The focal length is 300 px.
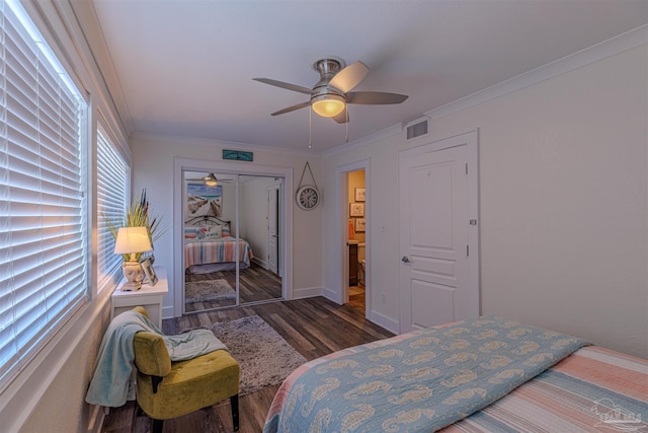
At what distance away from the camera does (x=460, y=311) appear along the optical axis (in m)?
2.79

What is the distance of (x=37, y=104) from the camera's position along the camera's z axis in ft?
3.62

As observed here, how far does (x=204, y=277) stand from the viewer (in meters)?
4.90

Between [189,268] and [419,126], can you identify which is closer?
[419,126]

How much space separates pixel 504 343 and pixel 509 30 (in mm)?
1757

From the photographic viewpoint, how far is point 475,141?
8.64 ft

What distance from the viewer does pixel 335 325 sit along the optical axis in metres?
3.77

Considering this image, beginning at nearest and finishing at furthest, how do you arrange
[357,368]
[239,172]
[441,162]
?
1. [357,368]
2. [441,162]
3. [239,172]

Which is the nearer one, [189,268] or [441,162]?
[441,162]

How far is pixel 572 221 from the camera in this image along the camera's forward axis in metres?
2.03

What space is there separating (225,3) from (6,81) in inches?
40.1

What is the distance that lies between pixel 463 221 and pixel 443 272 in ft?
1.79

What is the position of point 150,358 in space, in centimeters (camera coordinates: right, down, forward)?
(-96, 78, 164)

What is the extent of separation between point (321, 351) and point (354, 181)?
3845mm

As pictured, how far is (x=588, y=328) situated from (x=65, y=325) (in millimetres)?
2970

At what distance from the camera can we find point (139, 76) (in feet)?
7.45

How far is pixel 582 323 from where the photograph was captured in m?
1.97

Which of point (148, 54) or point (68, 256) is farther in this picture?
point (148, 54)

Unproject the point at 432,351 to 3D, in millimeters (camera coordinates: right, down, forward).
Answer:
(542, 671, 1477)

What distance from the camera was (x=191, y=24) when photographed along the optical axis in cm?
167

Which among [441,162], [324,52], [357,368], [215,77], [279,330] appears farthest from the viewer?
[279,330]

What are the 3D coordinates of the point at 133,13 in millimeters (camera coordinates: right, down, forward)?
(-1013, -1075, 1573)

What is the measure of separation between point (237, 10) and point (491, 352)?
2.17 metres
